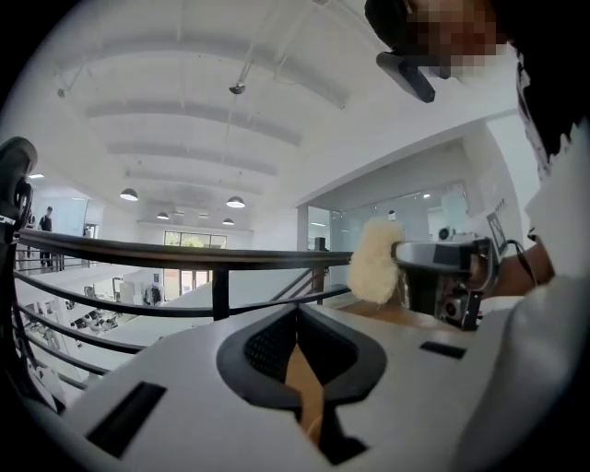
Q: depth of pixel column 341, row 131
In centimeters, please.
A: 206.7
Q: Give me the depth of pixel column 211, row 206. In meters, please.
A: 6.327
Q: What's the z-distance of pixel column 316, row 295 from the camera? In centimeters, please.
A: 67.2
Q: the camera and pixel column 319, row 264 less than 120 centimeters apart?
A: yes
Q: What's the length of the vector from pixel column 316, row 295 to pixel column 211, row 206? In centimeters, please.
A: 730.7
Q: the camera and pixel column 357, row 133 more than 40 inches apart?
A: yes
